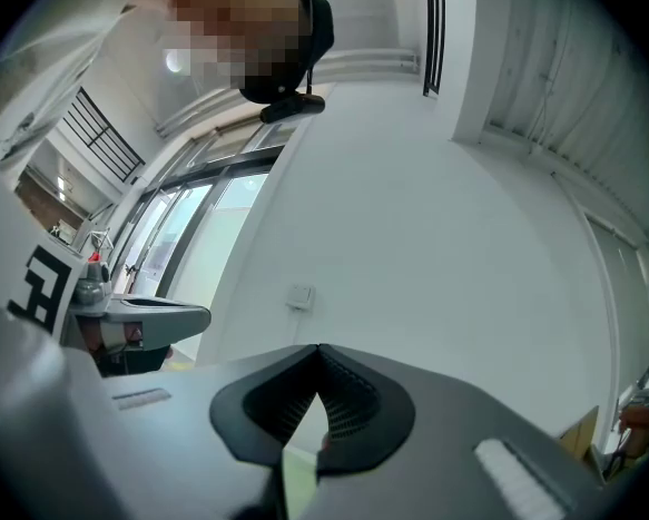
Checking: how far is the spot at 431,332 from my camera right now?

approx. 18.0 inches

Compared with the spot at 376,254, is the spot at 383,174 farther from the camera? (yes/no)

yes

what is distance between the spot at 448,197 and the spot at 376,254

approx. 18.4 inches

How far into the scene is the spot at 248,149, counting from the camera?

approx. 70.2 inches

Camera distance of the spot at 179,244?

approx. 47.6 inches

